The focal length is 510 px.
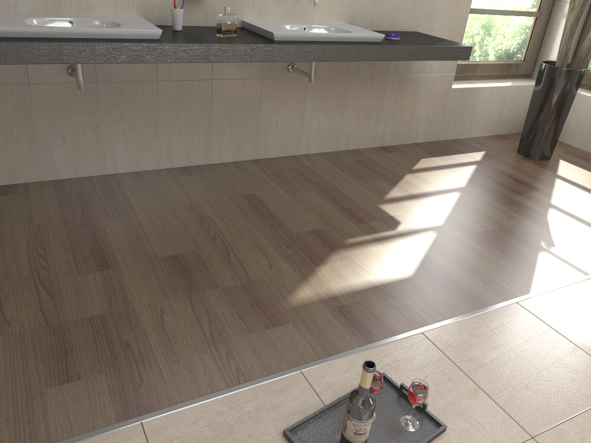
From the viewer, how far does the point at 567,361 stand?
1.78 meters

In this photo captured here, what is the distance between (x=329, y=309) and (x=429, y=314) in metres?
0.38

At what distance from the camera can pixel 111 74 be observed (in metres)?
2.57

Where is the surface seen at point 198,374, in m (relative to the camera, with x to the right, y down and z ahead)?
(-0.30, 0.47, 1.57)

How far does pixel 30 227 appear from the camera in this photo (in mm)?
2241

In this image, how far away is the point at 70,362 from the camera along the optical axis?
157 cm

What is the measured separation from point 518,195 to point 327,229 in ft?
4.40

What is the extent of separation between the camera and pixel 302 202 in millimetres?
2713

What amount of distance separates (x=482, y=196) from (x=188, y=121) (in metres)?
1.75

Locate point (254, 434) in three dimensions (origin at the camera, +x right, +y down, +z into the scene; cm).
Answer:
(-11, 58, 140)

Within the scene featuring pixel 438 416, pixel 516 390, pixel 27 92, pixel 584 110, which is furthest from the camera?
pixel 584 110

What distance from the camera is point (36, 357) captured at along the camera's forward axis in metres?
1.58

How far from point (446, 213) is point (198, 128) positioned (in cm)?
146

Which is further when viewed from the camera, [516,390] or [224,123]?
[224,123]

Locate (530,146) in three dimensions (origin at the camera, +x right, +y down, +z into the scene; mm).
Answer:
(1688, -540, 3673)

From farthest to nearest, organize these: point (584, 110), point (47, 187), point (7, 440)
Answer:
point (584, 110)
point (47, 187)
point (7, 440)

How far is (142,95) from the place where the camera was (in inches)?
106

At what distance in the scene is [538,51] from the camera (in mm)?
4178

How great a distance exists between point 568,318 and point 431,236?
72 centimetres

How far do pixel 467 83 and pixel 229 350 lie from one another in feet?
9.97

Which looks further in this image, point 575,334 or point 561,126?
point 561,126

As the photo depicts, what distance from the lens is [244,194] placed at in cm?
274
